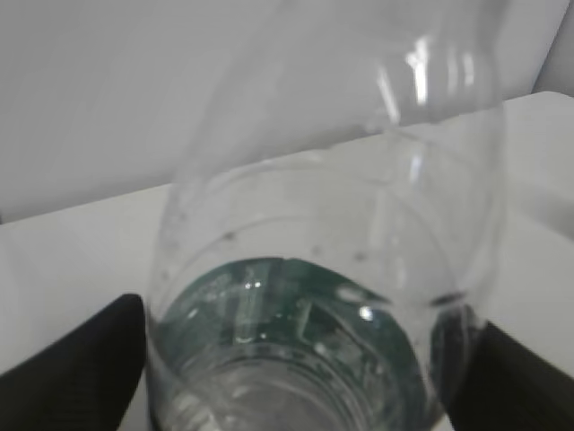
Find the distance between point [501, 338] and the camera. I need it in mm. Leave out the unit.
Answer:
98
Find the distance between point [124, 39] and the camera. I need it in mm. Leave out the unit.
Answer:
228
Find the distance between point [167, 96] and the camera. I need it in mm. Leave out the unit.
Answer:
263
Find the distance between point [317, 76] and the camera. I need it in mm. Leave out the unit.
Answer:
353
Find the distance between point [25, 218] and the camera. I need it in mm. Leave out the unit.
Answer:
244
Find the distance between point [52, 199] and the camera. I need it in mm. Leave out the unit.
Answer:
251
